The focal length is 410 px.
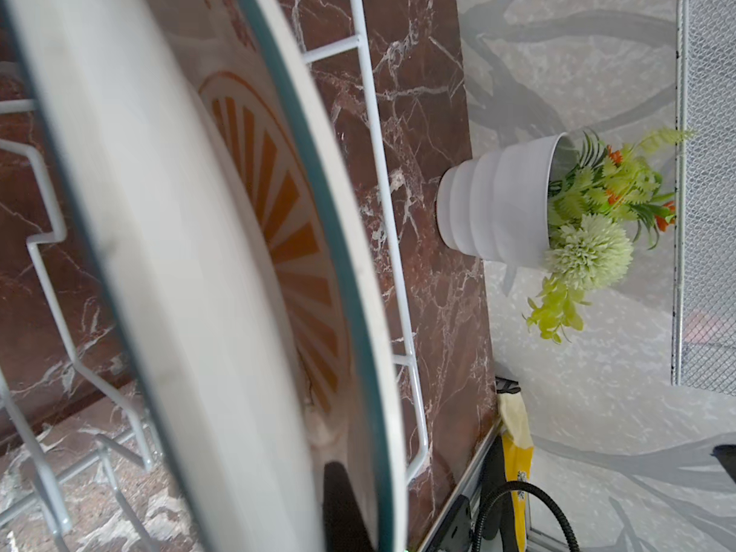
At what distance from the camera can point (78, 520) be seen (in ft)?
0.633

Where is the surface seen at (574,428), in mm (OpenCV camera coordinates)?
(309, 215, 687)

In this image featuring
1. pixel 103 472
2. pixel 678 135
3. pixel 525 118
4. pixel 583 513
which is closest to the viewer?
pixel 103 472

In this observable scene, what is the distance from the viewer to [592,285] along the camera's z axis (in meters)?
0.383

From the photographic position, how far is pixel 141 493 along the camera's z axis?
0.716 feet

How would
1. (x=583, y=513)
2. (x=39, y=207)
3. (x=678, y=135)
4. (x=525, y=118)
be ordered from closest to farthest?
(x=39, y=207) < (x=678, y=135) < (x=525, y=118) < (x=583, y=513)

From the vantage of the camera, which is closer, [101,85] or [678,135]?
[101,85]

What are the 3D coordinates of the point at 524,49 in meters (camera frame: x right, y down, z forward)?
(0.192, -0.267, 0.530)

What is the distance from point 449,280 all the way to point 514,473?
0.304m

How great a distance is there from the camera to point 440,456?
1.676ft

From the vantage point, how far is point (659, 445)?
62.6 cm

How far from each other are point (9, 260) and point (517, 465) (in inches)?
25.69

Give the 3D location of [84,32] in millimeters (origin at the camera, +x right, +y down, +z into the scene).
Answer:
(-33, -26, 41)

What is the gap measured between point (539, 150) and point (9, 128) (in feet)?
1.312

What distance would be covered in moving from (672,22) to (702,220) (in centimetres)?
19.7

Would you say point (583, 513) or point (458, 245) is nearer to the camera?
point (458, 245)

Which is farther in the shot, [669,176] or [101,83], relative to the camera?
[669,176]

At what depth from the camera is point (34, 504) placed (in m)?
0.177

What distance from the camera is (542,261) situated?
15.85 inches

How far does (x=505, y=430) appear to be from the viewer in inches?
25.39

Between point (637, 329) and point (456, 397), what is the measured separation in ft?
0.824

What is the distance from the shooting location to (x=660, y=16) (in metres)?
0.458
